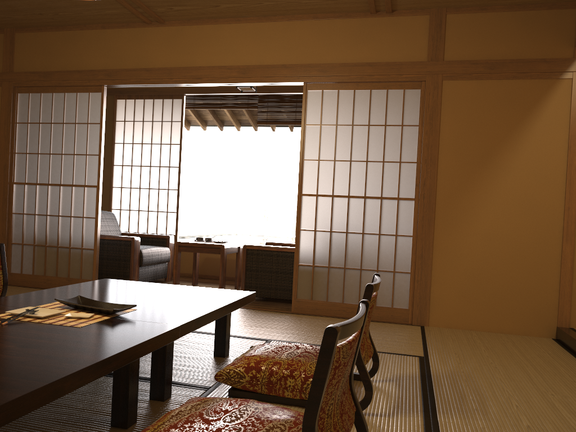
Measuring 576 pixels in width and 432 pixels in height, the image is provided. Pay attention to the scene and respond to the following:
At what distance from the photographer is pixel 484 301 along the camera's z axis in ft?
12.6

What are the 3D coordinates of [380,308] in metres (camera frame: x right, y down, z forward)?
(0.75, 0.67, 4.04)

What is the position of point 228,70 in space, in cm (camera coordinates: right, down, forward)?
(-51, -135, 431)

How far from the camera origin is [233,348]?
299 cm

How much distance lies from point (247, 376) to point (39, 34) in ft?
13.9

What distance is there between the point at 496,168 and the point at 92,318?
311cm

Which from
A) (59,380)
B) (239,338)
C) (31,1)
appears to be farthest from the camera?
(31,1)

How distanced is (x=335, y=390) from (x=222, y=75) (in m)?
3.54

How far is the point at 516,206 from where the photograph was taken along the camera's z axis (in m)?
3.79

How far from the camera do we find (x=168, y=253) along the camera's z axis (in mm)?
5599

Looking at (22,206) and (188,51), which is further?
(22,206)

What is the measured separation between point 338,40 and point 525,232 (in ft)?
6.95

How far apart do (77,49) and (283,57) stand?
6.60 ft

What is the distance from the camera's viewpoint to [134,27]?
453 cm

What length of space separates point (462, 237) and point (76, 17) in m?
3.85

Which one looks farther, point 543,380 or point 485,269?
point 485,269

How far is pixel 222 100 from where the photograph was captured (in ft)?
20.4

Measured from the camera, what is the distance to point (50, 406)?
6.52ft

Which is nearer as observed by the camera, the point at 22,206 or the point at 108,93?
the point at 108,93

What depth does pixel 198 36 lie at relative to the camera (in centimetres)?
439

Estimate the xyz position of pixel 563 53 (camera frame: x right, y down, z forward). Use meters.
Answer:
(2.05, -1.28, 3.71)

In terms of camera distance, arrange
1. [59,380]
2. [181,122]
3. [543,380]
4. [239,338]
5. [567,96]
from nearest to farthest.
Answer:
[59,380] < [543,380] < [239,338] < [567,96] < [181,122]

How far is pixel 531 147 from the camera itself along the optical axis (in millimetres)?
3760
